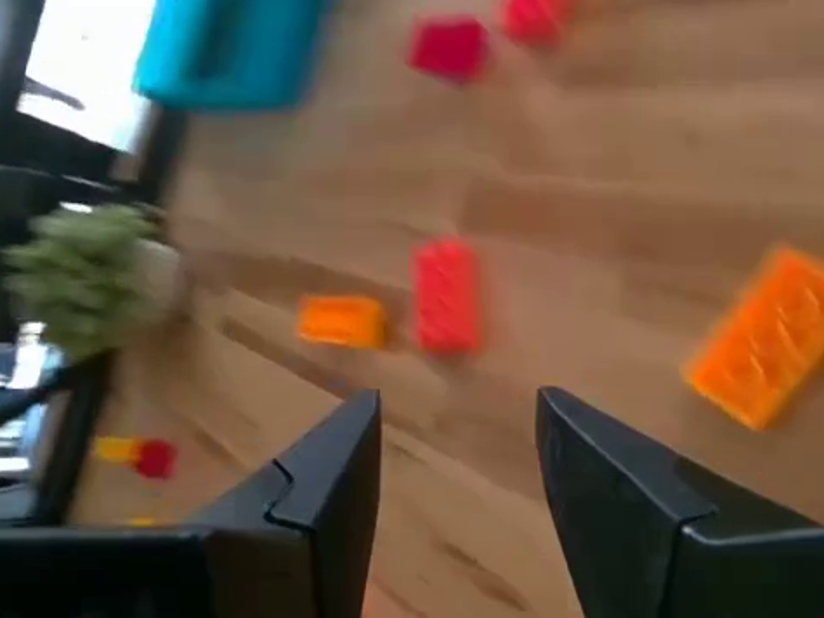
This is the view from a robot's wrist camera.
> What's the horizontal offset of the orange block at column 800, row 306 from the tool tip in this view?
14.1 centimeters to the right.
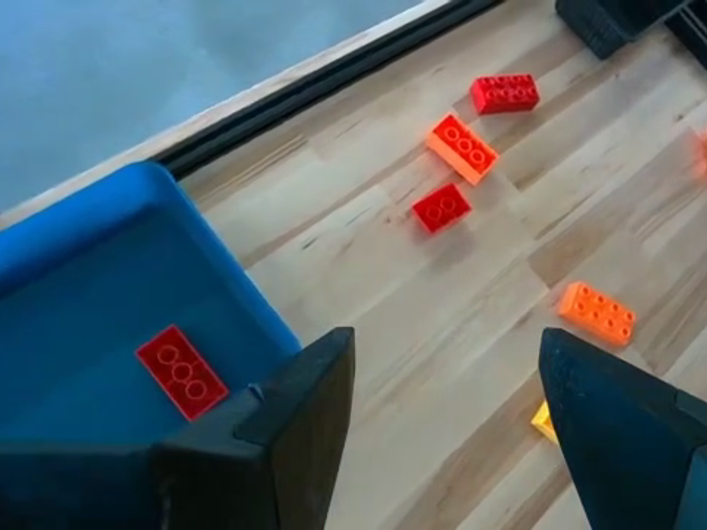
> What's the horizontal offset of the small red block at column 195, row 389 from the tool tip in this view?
16.5 centimeters to the left.
